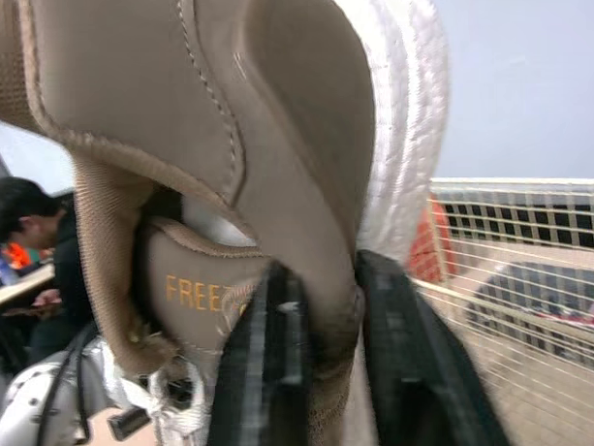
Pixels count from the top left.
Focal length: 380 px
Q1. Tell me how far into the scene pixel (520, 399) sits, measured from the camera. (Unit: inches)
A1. 13.7 in

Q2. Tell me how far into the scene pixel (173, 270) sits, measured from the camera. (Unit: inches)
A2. 4.6 in

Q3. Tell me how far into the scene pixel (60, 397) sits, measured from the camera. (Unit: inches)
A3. 10.3 in

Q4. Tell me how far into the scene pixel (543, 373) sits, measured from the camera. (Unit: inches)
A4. 14.2 in

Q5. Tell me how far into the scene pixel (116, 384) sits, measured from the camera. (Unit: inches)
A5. 9.8 in

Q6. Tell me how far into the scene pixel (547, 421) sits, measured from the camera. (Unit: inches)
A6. 12.7 in

